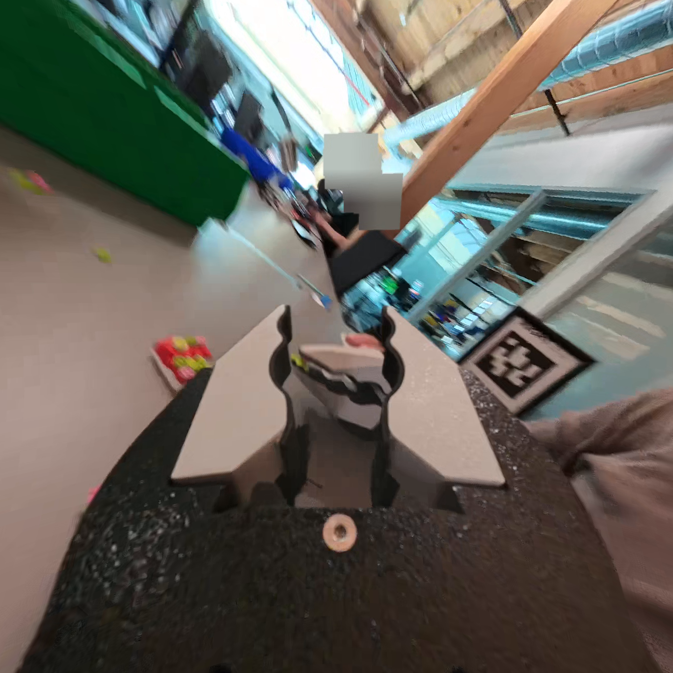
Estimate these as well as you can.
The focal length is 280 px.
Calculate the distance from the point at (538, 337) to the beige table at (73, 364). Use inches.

About 38.2 inches.

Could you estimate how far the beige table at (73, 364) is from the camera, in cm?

About 14.2 centimetres.

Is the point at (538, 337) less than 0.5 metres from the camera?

No.

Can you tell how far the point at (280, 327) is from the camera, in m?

About 0.116 metres.

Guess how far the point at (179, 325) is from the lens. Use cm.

About 21.7 centimetres.

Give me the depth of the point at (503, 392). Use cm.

About 82.7 centimetres.

